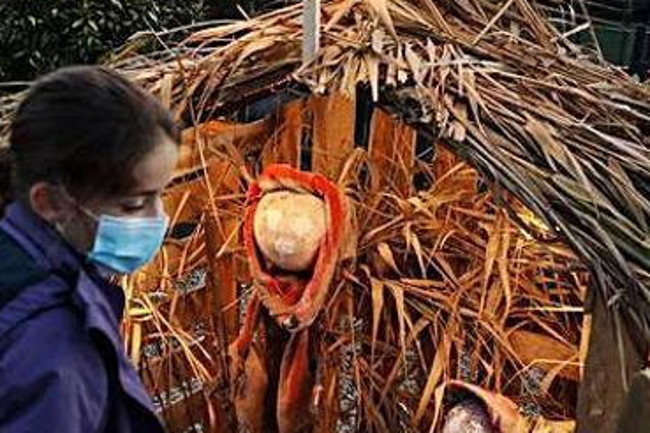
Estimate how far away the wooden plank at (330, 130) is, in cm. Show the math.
Endpoints: (335, 91), (335, 181)
Physical size ~ 23.3 cm
Size in the image = 181 - 91 = 90 px
Focal length ~ 1180 px
Depth = focal length * physical size / size in the image = 1180 * 23.3 / 90 = 305.5 cm
